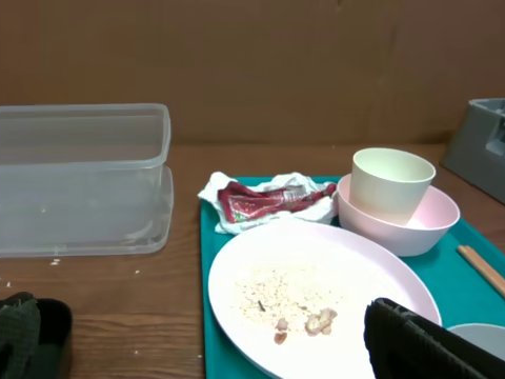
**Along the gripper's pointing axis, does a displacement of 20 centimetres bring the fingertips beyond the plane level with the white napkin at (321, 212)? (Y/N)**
N

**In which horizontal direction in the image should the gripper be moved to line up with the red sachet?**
right

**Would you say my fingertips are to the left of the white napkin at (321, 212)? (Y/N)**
Y

